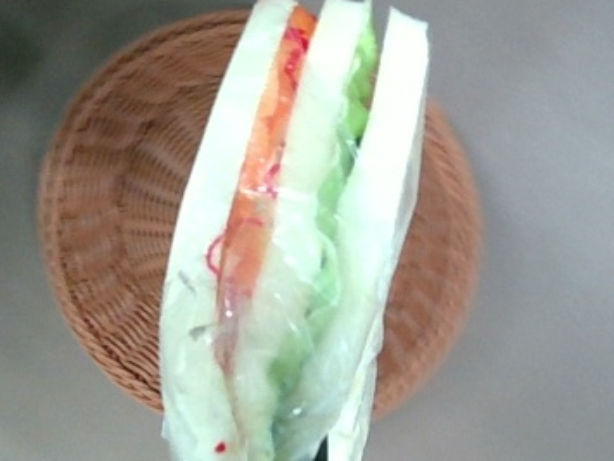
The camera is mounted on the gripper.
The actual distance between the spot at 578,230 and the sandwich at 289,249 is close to 37.7 cm.
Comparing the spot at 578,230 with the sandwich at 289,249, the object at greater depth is the spot at 578,230.
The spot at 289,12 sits 18.8 cm from the camera.
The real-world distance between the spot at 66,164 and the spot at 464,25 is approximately 28.2 cm.
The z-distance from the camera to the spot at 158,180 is 49.1 cm.
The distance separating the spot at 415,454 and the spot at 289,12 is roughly 42.5 cm.
